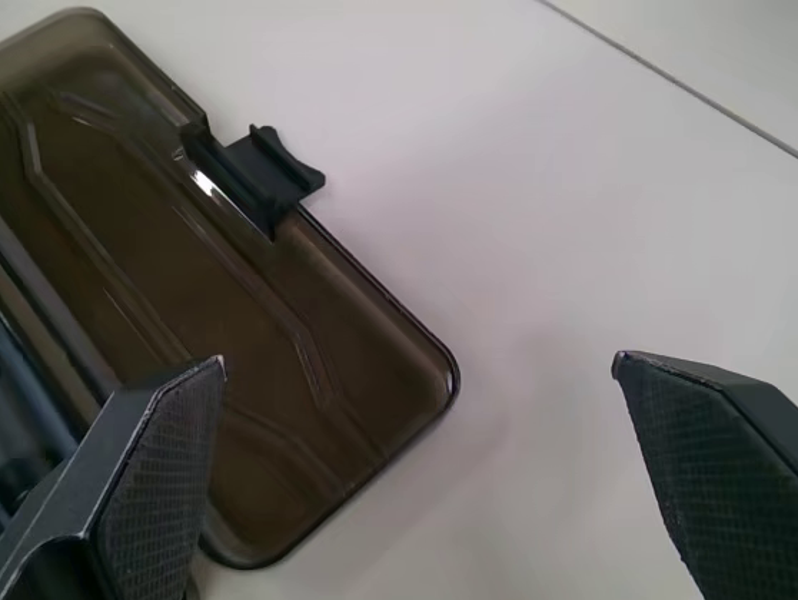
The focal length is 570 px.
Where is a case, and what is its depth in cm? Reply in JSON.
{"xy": [67, 106], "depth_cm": 21.5}
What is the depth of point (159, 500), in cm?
7.1
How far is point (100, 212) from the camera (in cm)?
19.3
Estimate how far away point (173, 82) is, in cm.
21.9
